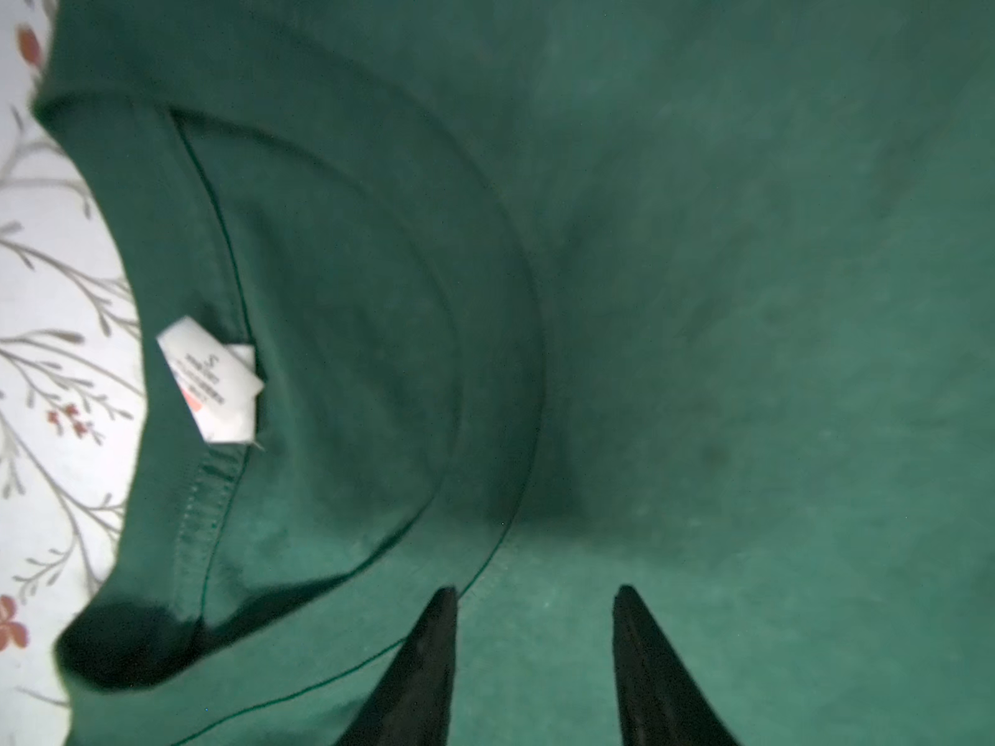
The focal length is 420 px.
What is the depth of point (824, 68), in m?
0.104
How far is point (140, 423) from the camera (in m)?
0.123
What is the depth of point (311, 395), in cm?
11.8
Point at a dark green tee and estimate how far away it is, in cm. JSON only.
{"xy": [671, 286], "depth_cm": 11.1}
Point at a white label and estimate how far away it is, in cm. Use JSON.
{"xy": [219, 384], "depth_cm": 11.8}
